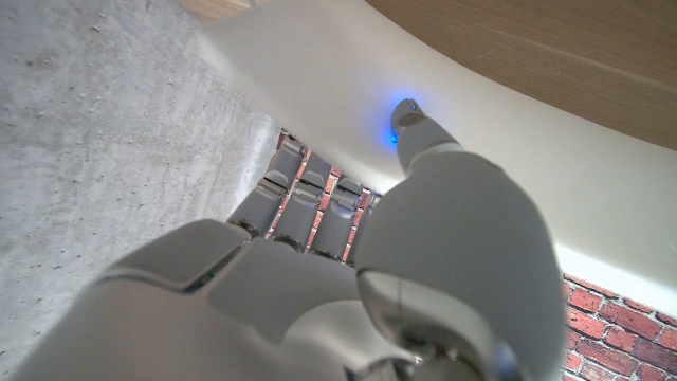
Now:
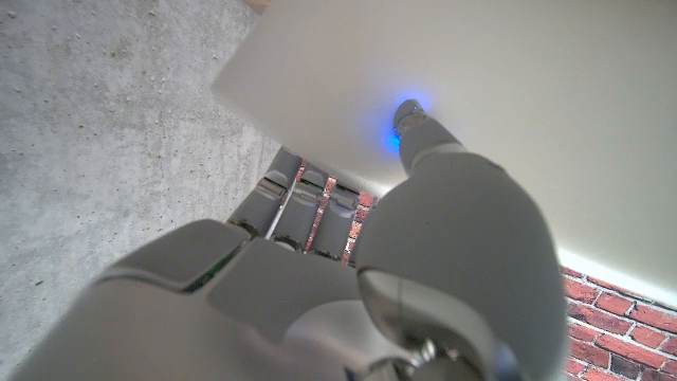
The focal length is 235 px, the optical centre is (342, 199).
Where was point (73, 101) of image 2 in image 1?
out of view
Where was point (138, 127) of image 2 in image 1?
[49, 146]
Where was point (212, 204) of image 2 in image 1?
[140, 237]
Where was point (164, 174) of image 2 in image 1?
[78, 201]
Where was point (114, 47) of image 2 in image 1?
[34, 56]
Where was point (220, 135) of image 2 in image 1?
[164, 163]
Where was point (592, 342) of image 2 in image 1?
out of view
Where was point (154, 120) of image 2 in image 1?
[76, 140]
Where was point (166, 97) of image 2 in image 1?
[98, 117]
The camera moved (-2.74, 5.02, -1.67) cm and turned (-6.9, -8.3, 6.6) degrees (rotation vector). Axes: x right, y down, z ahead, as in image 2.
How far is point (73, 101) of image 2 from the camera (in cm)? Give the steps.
Same point in image 1: out of view, so can't triangulate
Depth by eye ≈ 34.4 cm
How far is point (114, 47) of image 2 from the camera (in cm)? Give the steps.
Same point in image 1: (34, 56)
Lens distortion: small, but non-square pixels can throw off triangulation
Depth by eye ≈ 37.2 cm
